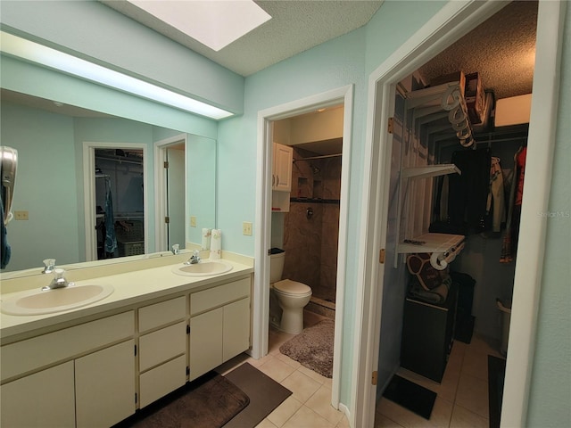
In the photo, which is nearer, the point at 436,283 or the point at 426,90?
the point at 426,90

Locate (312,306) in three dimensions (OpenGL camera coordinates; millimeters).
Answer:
(355, -1205, -3059)

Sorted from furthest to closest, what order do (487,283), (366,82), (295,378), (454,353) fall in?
(487,283)
(454,353)
(295,378)
(366,82)

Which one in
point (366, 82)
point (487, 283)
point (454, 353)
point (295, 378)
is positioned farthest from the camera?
point (487, 283)

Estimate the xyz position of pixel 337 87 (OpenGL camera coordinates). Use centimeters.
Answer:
(34, 83, -154)

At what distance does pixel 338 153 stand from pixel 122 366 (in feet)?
10.4

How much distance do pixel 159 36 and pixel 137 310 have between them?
1.77m

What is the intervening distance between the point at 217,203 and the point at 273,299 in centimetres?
131

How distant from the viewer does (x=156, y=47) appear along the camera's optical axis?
1.56 m

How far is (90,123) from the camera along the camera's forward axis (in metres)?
1.65

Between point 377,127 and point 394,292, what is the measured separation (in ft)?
3.94

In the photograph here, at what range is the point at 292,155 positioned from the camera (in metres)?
2.74

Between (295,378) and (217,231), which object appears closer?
(295,378)

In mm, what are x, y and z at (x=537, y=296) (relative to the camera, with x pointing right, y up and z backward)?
(601, -197, -559)

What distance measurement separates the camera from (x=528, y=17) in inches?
50.5

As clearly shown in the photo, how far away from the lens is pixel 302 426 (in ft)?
4.85

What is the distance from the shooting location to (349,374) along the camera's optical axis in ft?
5.13

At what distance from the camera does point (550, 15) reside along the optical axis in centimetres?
52

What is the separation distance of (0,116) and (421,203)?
3021 millimetres

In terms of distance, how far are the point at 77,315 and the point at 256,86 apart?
1.97 meters

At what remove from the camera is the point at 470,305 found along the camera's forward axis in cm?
263

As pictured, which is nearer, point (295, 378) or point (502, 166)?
point (295, 378)

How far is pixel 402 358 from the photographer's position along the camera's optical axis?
2.01 m
